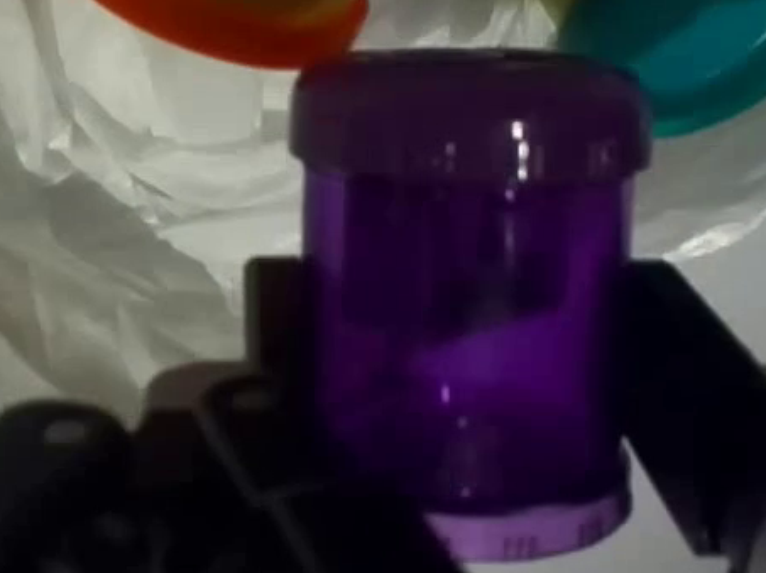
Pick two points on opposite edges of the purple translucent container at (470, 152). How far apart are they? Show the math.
Physical size ≈ 3.3 cm
Edges: (315, 305), (607, 305)
Apparent size = 607 - 315 = 292 px
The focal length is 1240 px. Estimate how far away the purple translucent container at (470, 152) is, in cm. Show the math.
Depth = focal length × physical size / apparent size = 1240 × 3.3 / 292 = 14.0 cm
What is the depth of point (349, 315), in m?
0.14
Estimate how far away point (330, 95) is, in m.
0.14
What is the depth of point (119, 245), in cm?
25.0
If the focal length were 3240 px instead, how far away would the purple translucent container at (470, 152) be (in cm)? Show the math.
Depth = focal length × physical size / apparent size = 3240 × 3.3 / 292 = 36.6 cm
